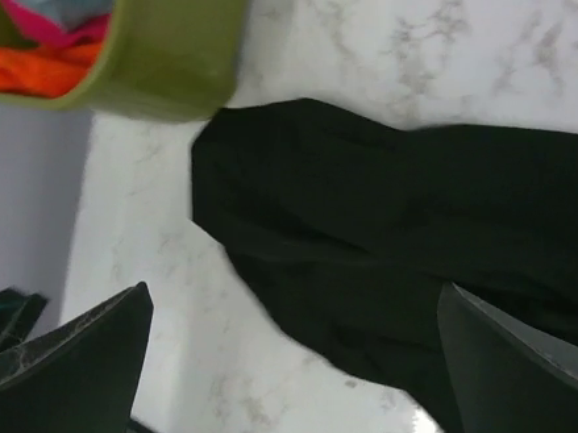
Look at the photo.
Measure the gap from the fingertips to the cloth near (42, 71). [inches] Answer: Roughly 15.5 in.
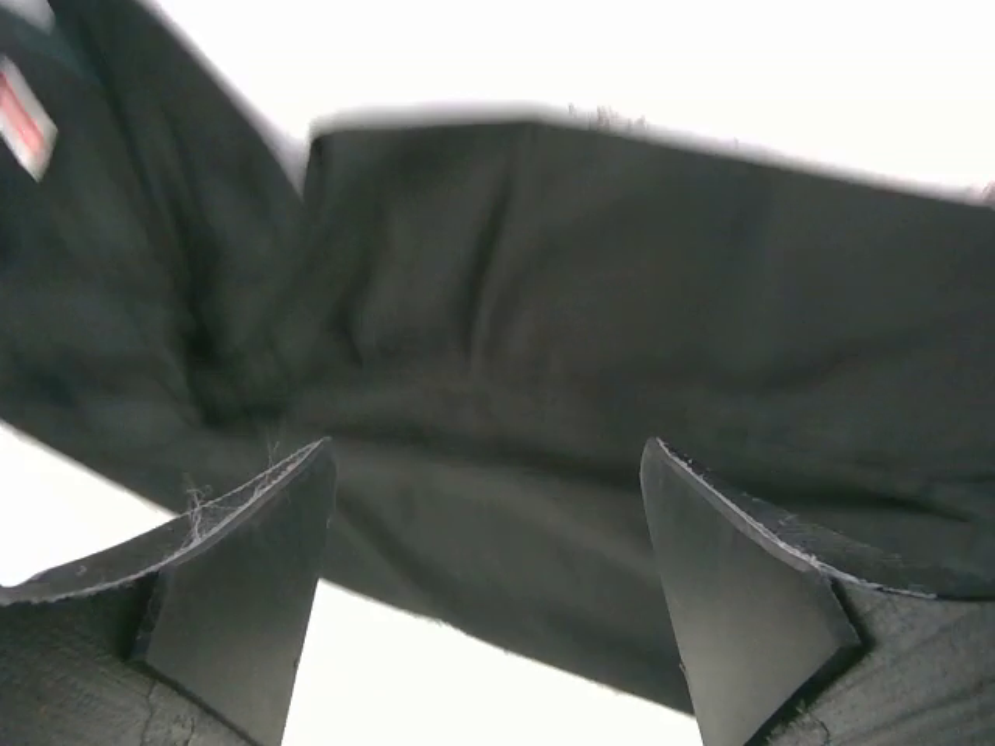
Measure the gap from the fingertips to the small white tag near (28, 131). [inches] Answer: Roughly 12.4 in.
